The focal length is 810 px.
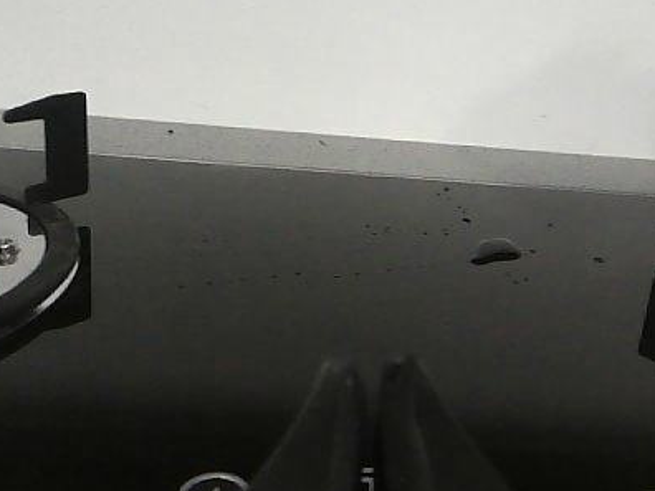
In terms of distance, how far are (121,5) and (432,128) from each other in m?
0.225

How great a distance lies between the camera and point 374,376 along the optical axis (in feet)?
0.972

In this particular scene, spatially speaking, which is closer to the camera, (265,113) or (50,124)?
(50,124)

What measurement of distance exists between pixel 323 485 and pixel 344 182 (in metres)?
0.408

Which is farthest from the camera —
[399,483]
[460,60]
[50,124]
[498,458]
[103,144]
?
[460,60]

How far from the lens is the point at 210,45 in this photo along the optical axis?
0.548 metres

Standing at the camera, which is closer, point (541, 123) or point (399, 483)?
point (399, 483)

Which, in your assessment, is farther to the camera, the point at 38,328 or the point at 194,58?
the point at 194,58

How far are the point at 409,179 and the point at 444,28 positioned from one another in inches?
4.70

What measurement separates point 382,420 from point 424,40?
1.576 feet

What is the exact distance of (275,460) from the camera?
0.088 m

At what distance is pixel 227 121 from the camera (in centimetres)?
57.1

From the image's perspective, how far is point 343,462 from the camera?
0.084m

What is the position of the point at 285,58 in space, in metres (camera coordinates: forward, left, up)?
(0.552, 0.029, 0.128)

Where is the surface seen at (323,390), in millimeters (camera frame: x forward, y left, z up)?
(102, 0, -18)

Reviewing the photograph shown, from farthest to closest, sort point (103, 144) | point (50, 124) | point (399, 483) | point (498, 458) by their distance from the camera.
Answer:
point (103, 144) → point (50, 124) → point (498, 458) → point (399, 483)

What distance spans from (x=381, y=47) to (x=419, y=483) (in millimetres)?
496

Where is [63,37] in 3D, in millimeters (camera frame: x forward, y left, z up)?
(547, 175, 139)

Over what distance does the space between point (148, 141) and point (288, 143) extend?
91mm

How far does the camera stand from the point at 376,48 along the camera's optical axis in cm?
54.8

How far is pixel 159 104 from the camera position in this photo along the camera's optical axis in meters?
0.567

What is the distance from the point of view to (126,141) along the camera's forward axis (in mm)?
524

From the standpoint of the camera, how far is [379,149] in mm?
550
